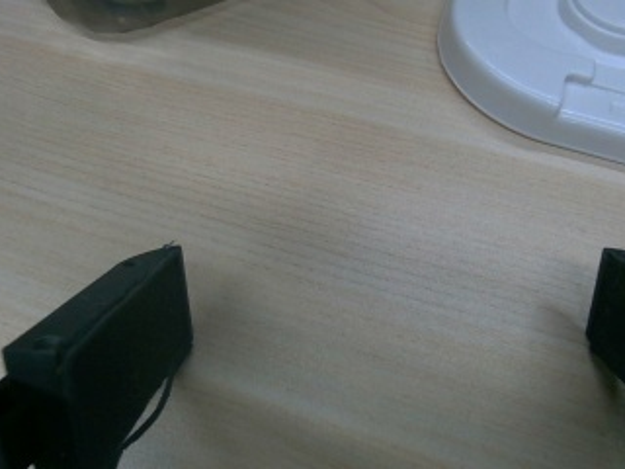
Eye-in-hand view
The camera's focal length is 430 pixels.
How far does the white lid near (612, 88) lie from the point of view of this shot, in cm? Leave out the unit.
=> 11.2
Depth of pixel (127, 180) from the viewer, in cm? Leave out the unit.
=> 12.2
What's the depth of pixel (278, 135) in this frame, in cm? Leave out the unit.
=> 12.6
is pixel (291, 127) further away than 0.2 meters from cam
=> No
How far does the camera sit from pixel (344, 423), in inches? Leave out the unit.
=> 3.5
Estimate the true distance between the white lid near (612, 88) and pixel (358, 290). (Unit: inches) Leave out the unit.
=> 3.6
